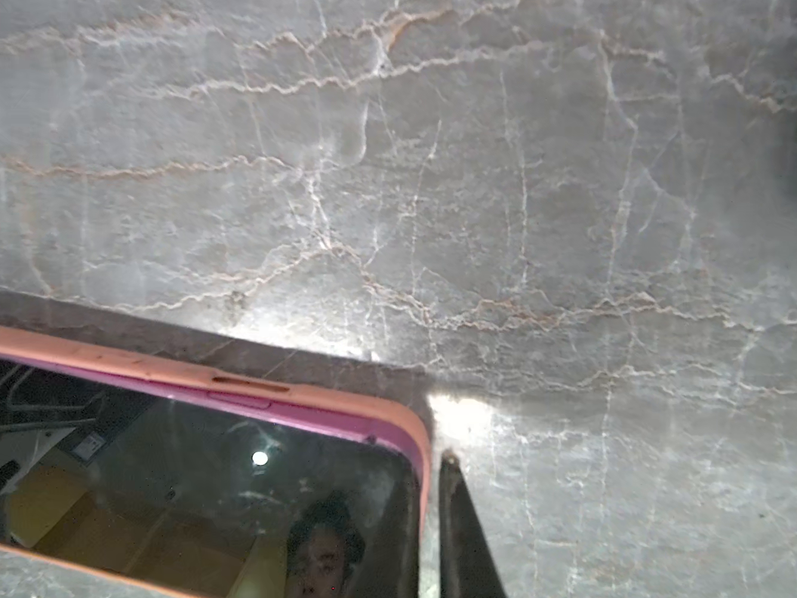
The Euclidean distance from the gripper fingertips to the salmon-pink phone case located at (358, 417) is 1 inch.
